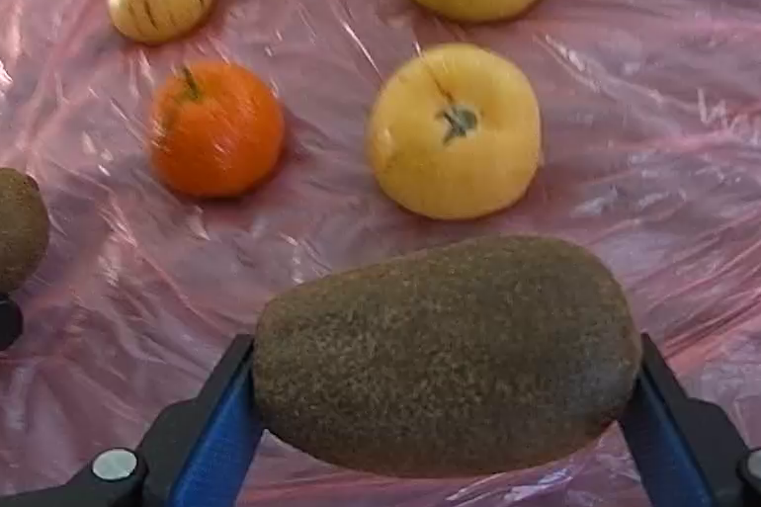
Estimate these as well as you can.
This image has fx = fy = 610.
Q1. Looking at the yellowish round fruit at (456, 124), how wide is it, in inches? Round it. Just the number.
A1. 2

Q2. Which has the larger distance to the camera, the pink plastic sheet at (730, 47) or the yellowish round fruit at (456, 124)?
A2. pink plastic sheet

